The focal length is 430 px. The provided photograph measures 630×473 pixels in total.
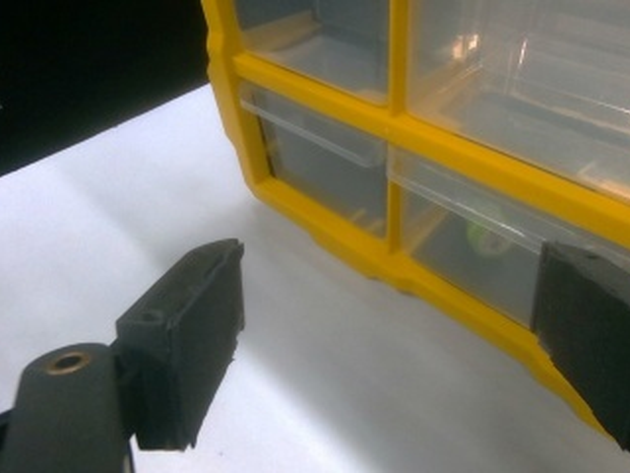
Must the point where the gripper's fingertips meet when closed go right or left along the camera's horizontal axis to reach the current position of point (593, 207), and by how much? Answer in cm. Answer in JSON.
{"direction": "right", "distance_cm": 8.3}

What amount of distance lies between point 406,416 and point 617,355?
0.167 meters

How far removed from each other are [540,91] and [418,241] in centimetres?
11.4

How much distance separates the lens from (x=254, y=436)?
222 millimetres

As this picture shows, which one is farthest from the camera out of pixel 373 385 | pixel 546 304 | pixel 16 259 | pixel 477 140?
pixel 16 259

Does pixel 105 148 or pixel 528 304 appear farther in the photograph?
pixel 105 148

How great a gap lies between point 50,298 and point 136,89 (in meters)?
0.259

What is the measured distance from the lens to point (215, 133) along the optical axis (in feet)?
1.402

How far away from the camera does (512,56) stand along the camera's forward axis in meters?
0.149

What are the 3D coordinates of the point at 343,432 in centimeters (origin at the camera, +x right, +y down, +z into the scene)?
(1.5, 10.0, 21.8)

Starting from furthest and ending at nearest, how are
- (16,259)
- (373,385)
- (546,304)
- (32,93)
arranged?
(32,93) > (16,259) > (373,385) > (546,304)

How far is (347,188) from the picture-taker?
270mm

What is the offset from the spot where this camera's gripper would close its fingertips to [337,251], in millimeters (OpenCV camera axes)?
(-2, 3, 179)

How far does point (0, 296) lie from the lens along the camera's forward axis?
1.021ft

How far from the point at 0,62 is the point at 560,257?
46.3 cm

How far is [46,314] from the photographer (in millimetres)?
296

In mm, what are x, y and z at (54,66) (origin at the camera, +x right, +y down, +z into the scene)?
(-239, -157, 412)

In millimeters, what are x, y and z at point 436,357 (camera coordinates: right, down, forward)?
(69, 69, 239)

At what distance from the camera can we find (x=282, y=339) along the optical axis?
26.0 centimetres

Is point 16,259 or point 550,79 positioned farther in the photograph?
point 16,259

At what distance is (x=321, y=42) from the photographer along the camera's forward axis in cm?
21.2

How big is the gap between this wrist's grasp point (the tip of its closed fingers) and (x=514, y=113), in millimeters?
94

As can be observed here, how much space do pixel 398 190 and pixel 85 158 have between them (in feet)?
1.065

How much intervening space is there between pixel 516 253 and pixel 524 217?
1.25 inches

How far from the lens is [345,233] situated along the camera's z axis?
283 mm

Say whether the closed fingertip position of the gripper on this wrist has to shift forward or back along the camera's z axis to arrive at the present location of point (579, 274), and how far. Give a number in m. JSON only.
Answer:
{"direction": "back", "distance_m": 0.032}

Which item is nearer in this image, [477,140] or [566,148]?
[566,148]
